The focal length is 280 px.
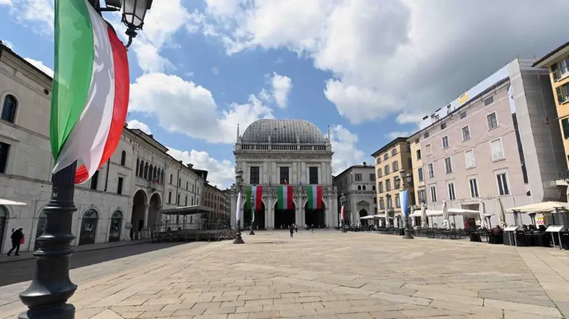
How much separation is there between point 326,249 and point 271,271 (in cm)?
769

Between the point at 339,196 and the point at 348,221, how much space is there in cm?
747

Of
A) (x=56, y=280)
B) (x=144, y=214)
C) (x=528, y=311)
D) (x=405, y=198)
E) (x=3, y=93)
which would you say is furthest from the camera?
(x=144, y=214)

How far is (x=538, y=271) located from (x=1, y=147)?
25.8m

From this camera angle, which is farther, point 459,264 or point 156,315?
point 459,264

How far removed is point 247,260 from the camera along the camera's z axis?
12.1m

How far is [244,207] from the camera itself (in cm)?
5975

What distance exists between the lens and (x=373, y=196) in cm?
6031

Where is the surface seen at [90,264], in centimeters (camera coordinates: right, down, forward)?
(-883, 478, 1287)

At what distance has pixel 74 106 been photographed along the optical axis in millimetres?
3443

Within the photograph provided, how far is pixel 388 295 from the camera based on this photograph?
236 inches

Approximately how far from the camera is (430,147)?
37688 millimetres

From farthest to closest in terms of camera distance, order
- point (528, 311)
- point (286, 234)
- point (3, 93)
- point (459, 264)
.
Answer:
1. point (286, 234)
2. point (3, 93)
3. point (459, 264)
4. point (528, 311)

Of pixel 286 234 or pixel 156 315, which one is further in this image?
pixel 286 234

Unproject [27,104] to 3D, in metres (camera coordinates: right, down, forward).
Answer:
(-16.52, -3.57, 18.19)

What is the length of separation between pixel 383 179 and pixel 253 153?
88.1 feet

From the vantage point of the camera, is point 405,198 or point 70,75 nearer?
point 70,75

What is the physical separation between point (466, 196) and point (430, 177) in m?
6.95

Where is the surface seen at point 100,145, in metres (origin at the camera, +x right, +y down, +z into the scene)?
(-2.48, -0.19, 3.80)

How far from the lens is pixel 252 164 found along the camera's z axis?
60938 mm

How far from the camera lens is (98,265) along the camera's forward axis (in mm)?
12617

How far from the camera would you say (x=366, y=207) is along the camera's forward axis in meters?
60.4

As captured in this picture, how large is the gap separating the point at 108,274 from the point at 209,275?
4.11 metres
